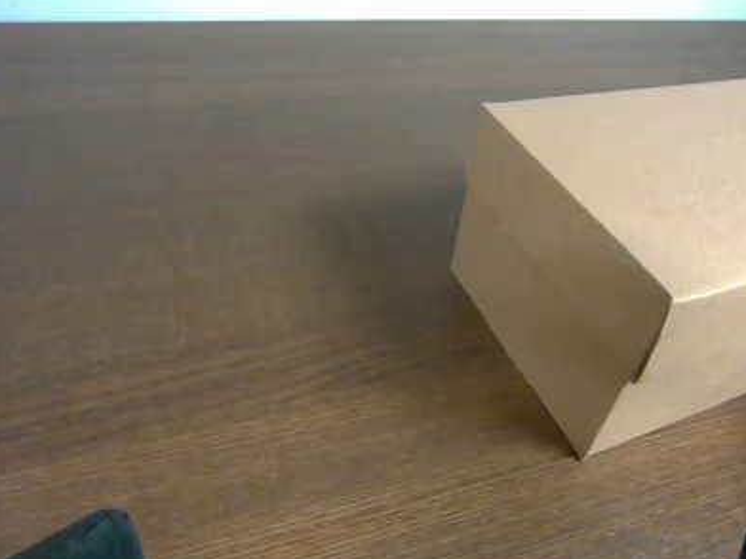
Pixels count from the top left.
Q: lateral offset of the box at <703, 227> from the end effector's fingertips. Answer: 9.4 centimetres to the right
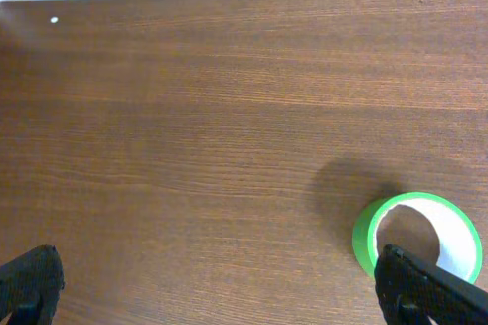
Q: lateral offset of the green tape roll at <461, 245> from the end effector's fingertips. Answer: 20.9 centimetres to the right
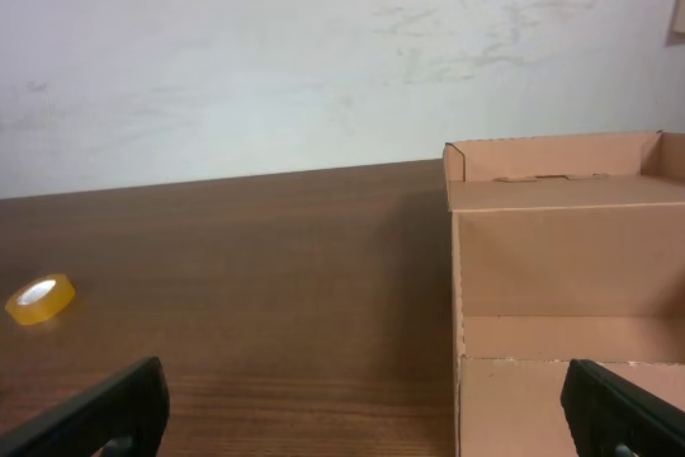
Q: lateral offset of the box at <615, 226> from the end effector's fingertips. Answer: 16.8 centimetres to the right
